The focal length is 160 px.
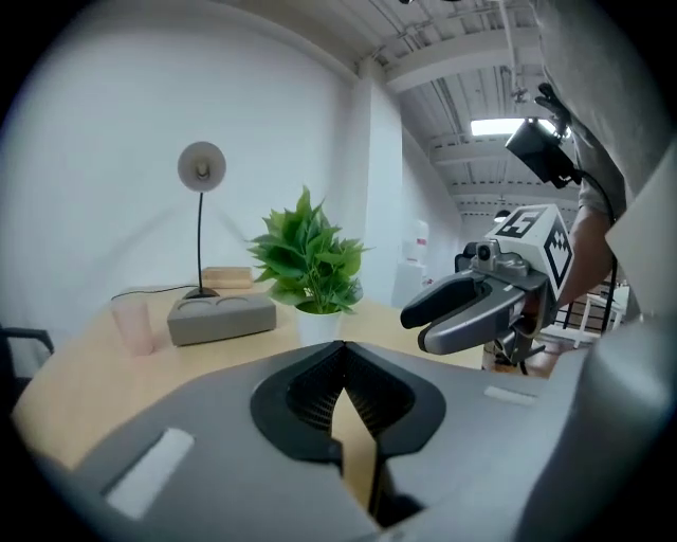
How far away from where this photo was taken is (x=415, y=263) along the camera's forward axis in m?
1.456

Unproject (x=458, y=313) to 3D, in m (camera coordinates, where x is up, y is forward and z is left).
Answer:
(-0.031, 0.092, -0.080)

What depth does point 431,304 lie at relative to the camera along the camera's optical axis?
16.3 cm

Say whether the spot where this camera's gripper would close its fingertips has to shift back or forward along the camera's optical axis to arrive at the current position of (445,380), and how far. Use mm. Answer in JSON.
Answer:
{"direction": "back", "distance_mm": 57}

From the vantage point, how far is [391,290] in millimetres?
1302

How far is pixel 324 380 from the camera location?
81 millimetres

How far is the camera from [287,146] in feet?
2.496

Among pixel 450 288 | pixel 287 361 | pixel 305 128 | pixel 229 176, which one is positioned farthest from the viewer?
pixel 305 128

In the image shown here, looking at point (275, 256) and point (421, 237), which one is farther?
point (421, 237)

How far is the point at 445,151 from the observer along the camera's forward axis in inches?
75.68

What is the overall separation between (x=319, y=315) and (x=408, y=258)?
142.3cm

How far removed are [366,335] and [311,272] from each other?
0.679 ft

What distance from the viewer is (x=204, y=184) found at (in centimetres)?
35.3

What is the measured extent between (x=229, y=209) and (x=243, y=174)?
19.3cm

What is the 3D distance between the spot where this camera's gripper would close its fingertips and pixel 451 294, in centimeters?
13.1

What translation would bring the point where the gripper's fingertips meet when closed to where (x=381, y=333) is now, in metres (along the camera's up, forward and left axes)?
(-0.105, 0.249, -0.090)

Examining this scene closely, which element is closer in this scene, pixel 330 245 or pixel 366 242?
pixel 330 245

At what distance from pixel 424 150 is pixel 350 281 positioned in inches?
108.60

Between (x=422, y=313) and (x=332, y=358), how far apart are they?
123 millimetres

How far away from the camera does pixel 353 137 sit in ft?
3.202

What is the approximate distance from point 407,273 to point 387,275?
1.166ft

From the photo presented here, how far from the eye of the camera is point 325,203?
100.4cm

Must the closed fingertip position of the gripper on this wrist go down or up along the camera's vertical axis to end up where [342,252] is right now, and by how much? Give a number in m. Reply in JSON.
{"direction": "up", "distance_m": 0.081}

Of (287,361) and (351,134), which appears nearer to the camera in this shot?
(287,361)

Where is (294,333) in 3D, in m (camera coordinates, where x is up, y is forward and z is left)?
(-0.146, 0.332, 0.101)

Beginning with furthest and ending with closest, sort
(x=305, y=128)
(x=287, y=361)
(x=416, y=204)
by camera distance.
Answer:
(x=416, y=204) → (x=305, y=128) → (x=287, y=361)

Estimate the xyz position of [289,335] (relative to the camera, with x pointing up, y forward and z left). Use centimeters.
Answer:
(-14.6, 32.3, 11.1)
